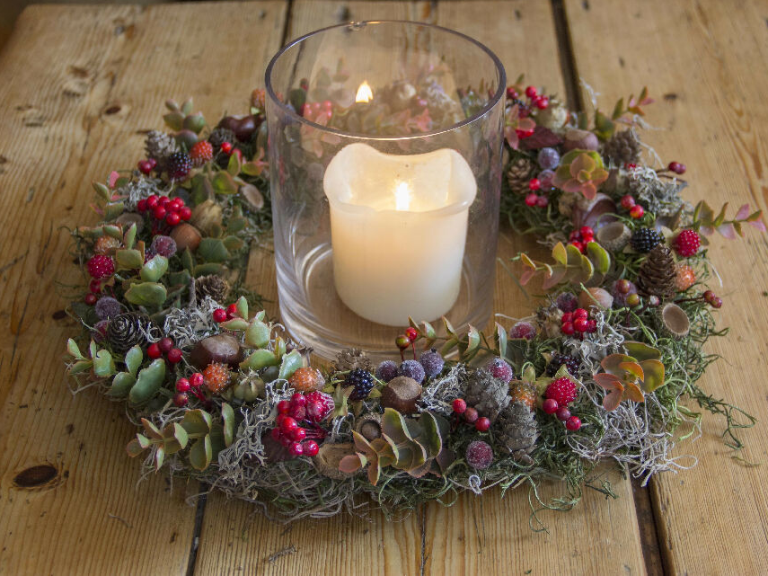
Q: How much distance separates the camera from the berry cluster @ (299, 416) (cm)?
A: Roughly 65.3 centimeters.
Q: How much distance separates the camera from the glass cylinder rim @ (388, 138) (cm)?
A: Roughly 65.1 centimeters.
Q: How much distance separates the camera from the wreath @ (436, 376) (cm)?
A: Roughly 68.4 centimeters.
